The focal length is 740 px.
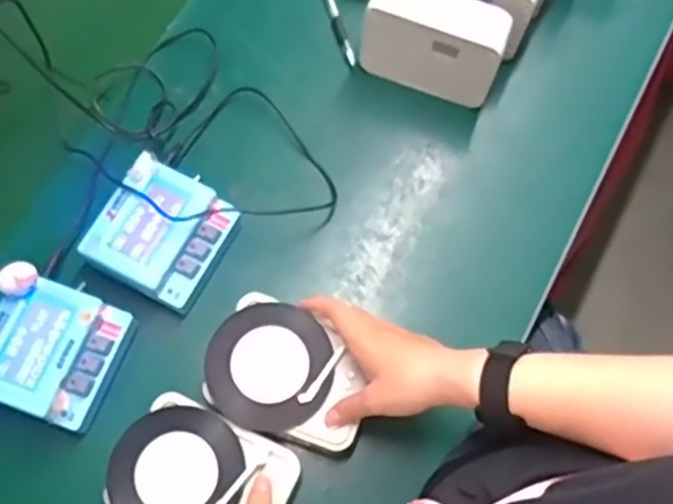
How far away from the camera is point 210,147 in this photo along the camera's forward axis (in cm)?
69.4

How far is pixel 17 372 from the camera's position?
23.00 inches

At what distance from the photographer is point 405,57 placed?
68.4 cm

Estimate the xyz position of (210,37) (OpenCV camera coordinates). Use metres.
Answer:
(-0.121, -0.208, 0.723)

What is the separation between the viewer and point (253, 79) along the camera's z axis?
28.22 inches

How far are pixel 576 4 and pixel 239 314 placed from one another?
1.574 ft

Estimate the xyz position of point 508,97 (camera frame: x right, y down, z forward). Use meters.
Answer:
(0.172, -0.155, 0.741)

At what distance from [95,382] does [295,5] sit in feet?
1.358

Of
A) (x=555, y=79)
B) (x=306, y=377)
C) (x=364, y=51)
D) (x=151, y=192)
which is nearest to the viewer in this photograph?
(x=306, y=377)

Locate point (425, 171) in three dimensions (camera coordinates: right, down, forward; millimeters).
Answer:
(84, -76, 700)

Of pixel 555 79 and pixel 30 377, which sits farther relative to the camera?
pixel 555 79

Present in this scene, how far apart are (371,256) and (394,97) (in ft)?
0.553

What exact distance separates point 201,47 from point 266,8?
0.080m

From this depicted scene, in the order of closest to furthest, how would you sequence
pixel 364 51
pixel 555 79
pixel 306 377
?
pixel 306 377 → pixel 364 51 → pixel 555 79

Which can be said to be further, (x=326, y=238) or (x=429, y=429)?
(x=326, y=238)

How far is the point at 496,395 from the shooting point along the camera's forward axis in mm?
485

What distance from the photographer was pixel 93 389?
0.598 meters

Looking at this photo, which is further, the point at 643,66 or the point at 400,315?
the point at 643,66

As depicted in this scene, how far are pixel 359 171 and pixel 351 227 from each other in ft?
0.187

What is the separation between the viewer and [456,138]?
28.26 inches

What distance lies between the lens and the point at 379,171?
2.275ft

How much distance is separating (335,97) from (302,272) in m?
0.181

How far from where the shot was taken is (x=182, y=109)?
702mm
